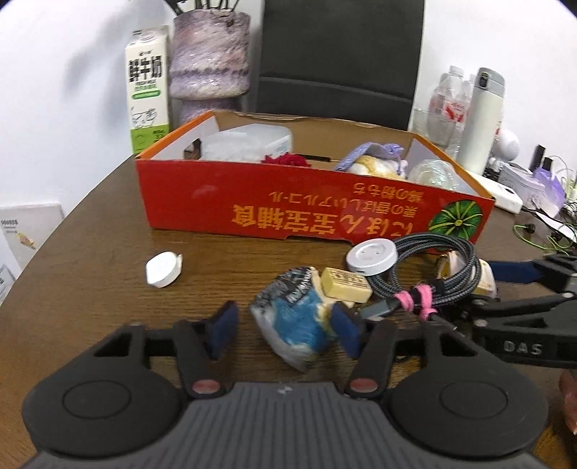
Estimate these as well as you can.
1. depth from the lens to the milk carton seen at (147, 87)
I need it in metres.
Approximately 0.349m.
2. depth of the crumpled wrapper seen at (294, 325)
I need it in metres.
Approximately 0.136m.
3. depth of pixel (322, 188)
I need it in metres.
Approximately 0.200m.
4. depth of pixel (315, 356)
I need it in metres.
Approximately 0.135m.
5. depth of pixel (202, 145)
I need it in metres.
Approximately 0.253m.
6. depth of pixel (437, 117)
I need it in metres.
Approximately 0.387m.
